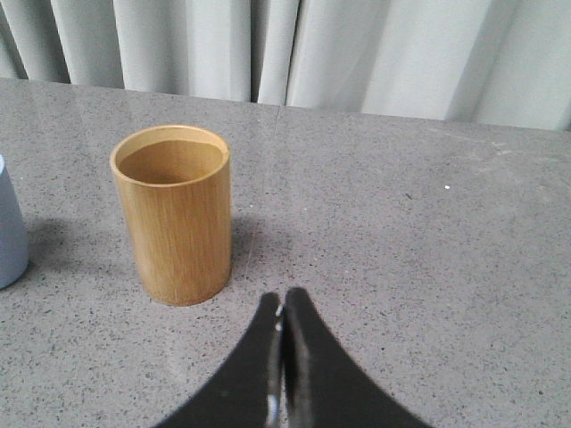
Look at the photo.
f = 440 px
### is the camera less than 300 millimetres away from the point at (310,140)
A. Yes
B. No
B

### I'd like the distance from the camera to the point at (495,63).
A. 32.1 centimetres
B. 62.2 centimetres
B

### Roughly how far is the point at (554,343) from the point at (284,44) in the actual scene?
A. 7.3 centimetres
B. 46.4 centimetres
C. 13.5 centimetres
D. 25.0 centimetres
B

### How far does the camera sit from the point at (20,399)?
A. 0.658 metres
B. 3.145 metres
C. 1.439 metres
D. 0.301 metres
D

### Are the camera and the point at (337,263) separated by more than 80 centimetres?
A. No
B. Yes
A

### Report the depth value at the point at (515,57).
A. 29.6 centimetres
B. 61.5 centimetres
B

